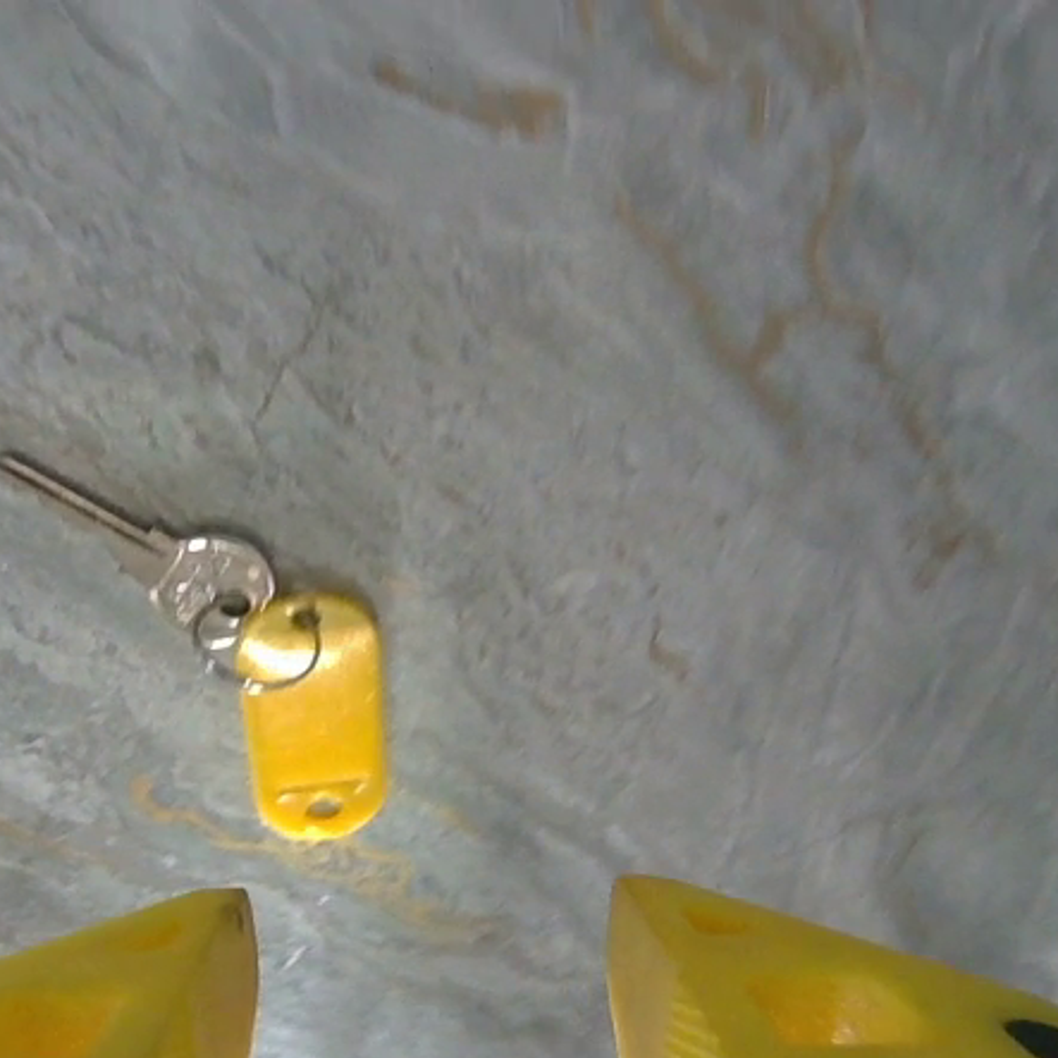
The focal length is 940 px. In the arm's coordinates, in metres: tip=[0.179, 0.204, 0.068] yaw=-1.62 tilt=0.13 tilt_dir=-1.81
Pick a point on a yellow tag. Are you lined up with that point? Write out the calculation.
Yellow tag: pixel (311, 720)
Spot straight below the gripper: (382, 650)
Gap right in the picture ≈ -0.011 m
Gap up in the picture ≈ -0.012 m
Picture right, in the arm's axes = (cos(yaw), sin(yaw)) = (cos(-1.62), sin(-1.62)) = (-0.049, -0.999)
Picture up, in the arm's axes = (-sin(yaw), cos(yaw)) = (0.999, -0.049)
Move = gap right * picture right + gap up * picture up = -0.011 * (-0.049, -0.999) + (-0.012) * (0.999, -0.049) = (-0.011, 0.012) m
Target = tip + move = (0.179, 0.204) + (-0.011, 0.012) = (0.168, 0.216) m
Distance to move = sqrt((-0.011)^2 + 0.012^2) = 0.016 m
Lined up (within 0.02 m)? 0.016 < 0.02, so yes
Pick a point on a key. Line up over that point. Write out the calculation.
Key: pixel (111, 514)
Spot straight below the gripper: (382, 650)
Gap right in the picture ≈ -0.036 m
Gap up in the picture ≈ 0.024 m
Picture right, in the arm's axes = (cos(yaw), sin(yaw)) = (cos(-1.62), sin(-1.62)) = (-0.049, -0.999)
Picture up, in the arm's axes = (-sin(yaw), cos(yaw)) = (0.999, -0.049)
Move = gap right * picture right + gap up * picture up = -0.036 * (-0.049, -0.999) + 0.024 * (0.999, -0.049) = (0.026, 0.035) m
Target = tip + move = (0.179, 0.204) + (0.026, 0.035) = (0.205, 0.239) m
Distance to move = sqrt(0.026^2 + 0.035^2) = 0.044 m
Lined up already (within 0.02 m)? 0.044 >= 0.02, so no
